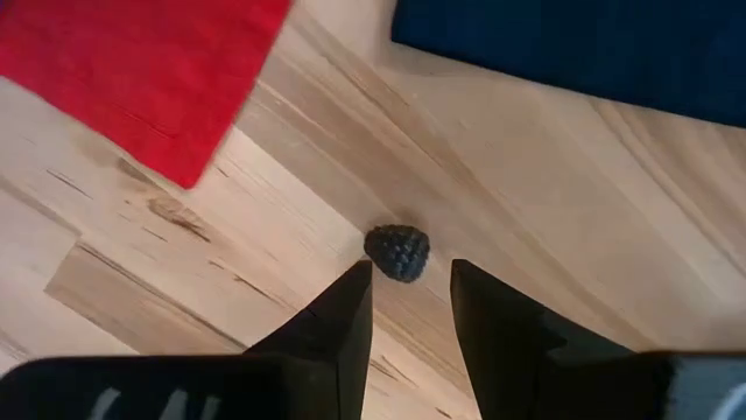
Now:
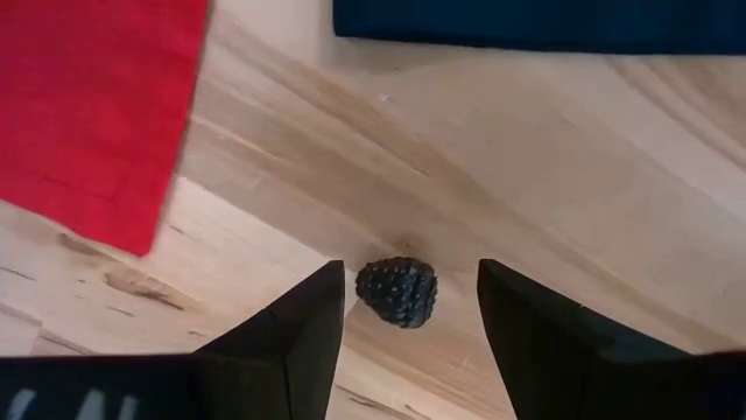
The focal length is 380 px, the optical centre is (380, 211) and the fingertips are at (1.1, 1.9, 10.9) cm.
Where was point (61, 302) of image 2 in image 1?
[104, 218]
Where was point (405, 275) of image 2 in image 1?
[407, 238]
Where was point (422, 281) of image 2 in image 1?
[420, 245]
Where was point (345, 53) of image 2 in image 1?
[393, 54]
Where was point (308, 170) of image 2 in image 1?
[343, 143]
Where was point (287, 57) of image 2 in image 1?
[346, 49]
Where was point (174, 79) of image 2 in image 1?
[249, 47]
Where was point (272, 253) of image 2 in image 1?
[297, 205]
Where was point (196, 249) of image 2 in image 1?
[234, 191]
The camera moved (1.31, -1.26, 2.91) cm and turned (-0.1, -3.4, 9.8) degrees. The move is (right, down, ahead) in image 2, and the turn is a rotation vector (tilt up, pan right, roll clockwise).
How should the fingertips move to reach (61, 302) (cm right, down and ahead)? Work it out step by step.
Match in image 1: (104, 218)
Lens distortion: small
Without the rotation = (104, 218) rotated by (0.1, 3.4, -9.8) degrees = (142, 260)
Parallax in x = 142 - 61 = 81 px
Pixels from centre = 142 - 380 = -238 px
Depth = (focal length * move right - pixels from centre * move ahead) / parallax = (380 * 1.31 - (-238) * 2.91) / 81 = (497.8 - (-692.58)) / 81 = 1190.38 / 81 = 14.7 cm
Right of the camera ≈ -12.6 cm
Down from the camera ≈ 3.6 cm
From the fingertips = (right, down, depth) - fingertips = (-12.6, 3.6, 14.7) - (1.1, 1.9, 10.9) = (-13.7, 1.7, 3.8) cm
Between the fingers? no
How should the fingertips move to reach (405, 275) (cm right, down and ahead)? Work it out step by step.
Match in image 1: (407, 238)
Lens distortion: small
Without the rotation = (407, 238) rotated by (0.1, 3.4, -9.8) degrees = (434, 231)
Parallax in y = 231 - 275 = -44 px
Pixels from centre = 231 - 211 = 20 px
Depth = (focal length * move down - pixels from centre * move ahead) / parallax = (380 * (-1.26) - 20 * 2.91) / (-44) = (-478.8 - 58.2) / (-44) = -537 / (-44) = 12.2 cm
Right of the camera = (x - centre x) * depth / focal length = (405 - 380) * 12.2 / 380 = 0.8 cm
Down from the camera = (y - centre y) * depth / focal length = (275 - 211) * 12.2 / 380 = 2.1 cm
From the fingertips = (right, down, depth) - fingertips = (0.8, 2.1, 12.2) - (1.1, 1.9, 10.9) = (-0.3, 0.2, 1.3) cm
Between the fingers? maybe
